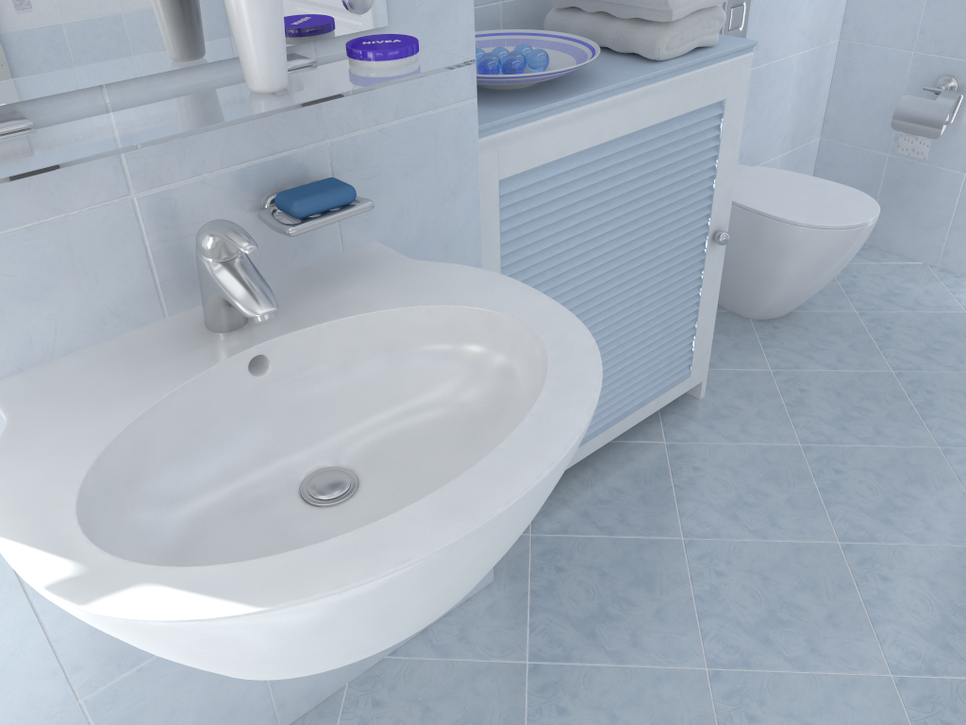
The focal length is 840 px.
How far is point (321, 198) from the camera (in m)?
1.019
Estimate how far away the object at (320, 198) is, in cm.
102.0
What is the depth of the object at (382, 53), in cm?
95.6
